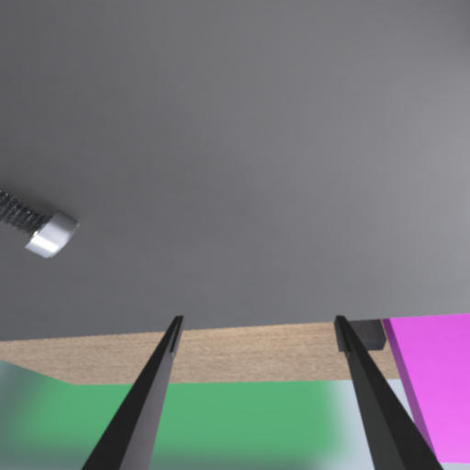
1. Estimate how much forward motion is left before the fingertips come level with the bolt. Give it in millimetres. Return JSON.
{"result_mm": 43}
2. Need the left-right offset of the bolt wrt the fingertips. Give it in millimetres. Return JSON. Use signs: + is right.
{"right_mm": -143}
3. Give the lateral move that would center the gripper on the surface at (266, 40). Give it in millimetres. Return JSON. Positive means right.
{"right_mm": 2}
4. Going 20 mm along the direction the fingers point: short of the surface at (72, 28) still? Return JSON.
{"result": true}
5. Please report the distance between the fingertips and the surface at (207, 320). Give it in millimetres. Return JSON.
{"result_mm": 178}
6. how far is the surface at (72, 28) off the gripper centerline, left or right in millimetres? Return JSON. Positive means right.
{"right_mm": -77}
